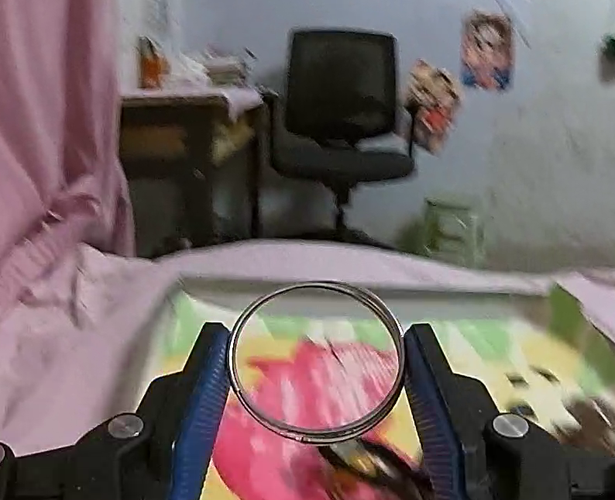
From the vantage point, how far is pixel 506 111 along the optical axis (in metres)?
2.04

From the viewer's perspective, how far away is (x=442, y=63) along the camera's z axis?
198.5cm

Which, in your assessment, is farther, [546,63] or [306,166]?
[546,63]

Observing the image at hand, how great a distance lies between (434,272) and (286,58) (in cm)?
169.6

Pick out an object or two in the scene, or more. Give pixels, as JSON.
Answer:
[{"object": "dark hair tie", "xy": [387, 464]}, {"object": "large metal ring", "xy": [316, 360]}]

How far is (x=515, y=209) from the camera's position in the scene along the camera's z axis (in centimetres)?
218.8

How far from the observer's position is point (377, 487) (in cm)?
22.5

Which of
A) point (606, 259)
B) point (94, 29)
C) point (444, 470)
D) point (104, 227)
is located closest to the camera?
point (444, 470)

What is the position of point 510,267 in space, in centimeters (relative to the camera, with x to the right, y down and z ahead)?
(103.3, 10.3, 228.0)

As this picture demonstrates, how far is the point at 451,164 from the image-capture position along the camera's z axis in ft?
6.98

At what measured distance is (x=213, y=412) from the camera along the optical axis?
9.9 cm

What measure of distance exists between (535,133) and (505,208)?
400mm

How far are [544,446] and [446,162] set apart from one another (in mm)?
2186

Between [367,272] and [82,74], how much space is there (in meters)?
0.66

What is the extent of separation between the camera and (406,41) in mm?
1956

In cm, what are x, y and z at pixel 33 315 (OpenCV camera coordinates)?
(-39.4, 10.1, 60.4)

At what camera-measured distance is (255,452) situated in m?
0.25

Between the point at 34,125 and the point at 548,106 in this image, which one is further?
the point at 548,106
